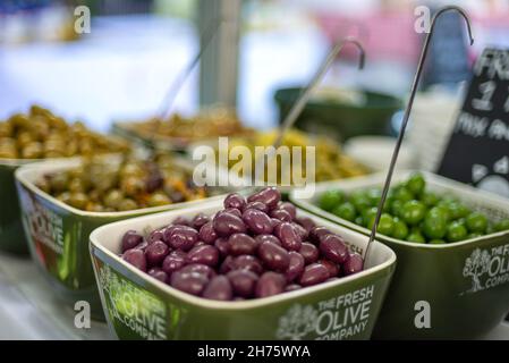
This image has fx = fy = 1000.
[INFO] larger item between the purple olive near <189, 281> and the bowl of purple olive near <239, 273>: bowl of purple olive
[INFO] width (the purple olive near <189, 281>) (centimeters): 1.5
[INFO] range to the bowl of purple olive near <239, 273> (centimeters): 74.4
